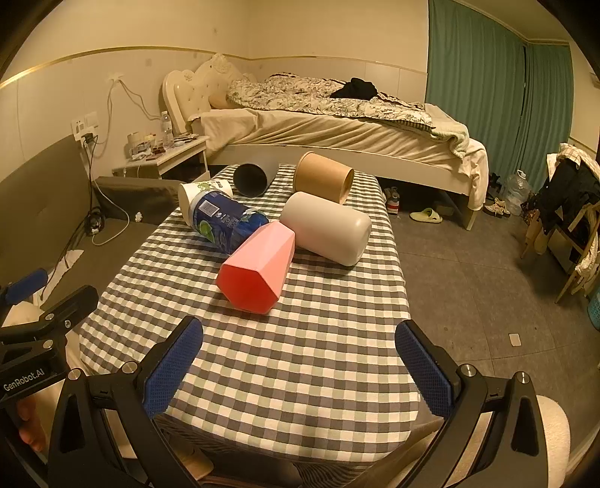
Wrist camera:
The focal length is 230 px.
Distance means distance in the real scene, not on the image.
Q: Between pixel (x=382, y=88) and pixel (x=440, y=103), what's the distance?
A: approx. 0.74 m
Q: I need the depth offset of pixel (x=432, y=90) relative to pixel (x=321, y=234), please.
A: approx. 1.62 m
Q: Which of pixel (x=249, y=93) and pixel (x=443, y=166) is the camera farther from?
A: pixel (x=249, y=93)
